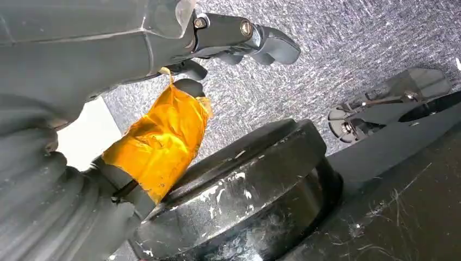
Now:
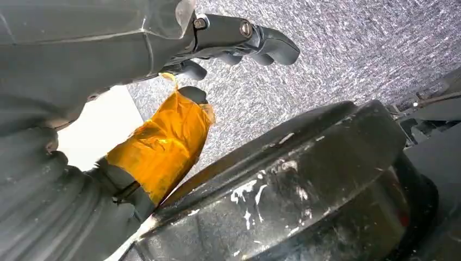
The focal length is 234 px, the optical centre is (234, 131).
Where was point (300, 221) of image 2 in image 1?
[246, 212]
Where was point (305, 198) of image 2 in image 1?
[249, 197]
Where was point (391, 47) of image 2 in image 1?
[347, 51]
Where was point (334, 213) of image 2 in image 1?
[268, 206]
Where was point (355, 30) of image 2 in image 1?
[317, 32]
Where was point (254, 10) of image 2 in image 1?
[225, 4]
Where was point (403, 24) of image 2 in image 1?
[357, 31]
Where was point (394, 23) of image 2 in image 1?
[350, 29]
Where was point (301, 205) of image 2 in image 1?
[247, 202]
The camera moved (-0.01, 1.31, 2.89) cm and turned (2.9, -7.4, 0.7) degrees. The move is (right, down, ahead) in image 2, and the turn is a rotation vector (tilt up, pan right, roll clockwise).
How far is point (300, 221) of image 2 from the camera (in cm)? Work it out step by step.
Same point in image 1: (246, 212)
Lens distortion: small
Corrected for the turn = (246, 212) rotated by (-2.9, 7.4, -0.7) degrees = (278, 227)
Shift in x = 278 - 300 = -22 px
Pixels from centre = 278 - 234 = 44 px
Depth = (focal length · move right - pixels from centre · move ahead) / shift = (234 · (-0.01) - 44 · 2.89) / (-22) = (-2.34 - 127.16) / (-22) = -129.5 / (-22) = 5.9 cm
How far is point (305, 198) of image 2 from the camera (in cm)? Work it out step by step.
Same point in image 1: (249, 197)
Lens distortion: small
Corrected for the turn = (249, 197) rotated by (-2.9, 7.4, -0.7) degrees = (281, 211)
Shift in x = 281 - 305 = -24 px
Pixels from centre = 281 - 234 = 47 px
Depth = (focal length · move right - pixels from centre · move ahead) / shift = (234 · (-0.01) - 47 · 2.89) / (-24) = (-2.34 - 135.83) / (-24) = -138.17 / (-24) = 5.8 cm
